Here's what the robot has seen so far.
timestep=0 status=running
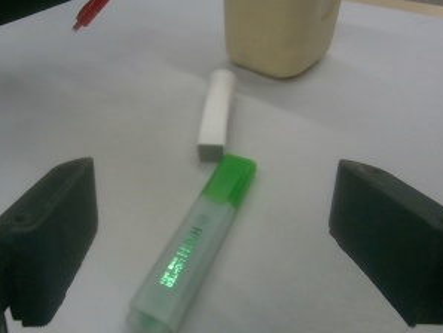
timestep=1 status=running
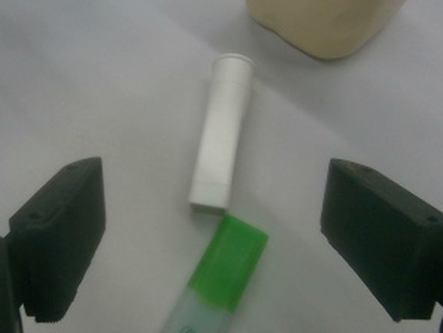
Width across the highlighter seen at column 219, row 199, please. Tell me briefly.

0.7 in or so.

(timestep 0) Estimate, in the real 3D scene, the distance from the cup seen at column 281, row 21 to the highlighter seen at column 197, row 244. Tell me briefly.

Close to 7.6 in.

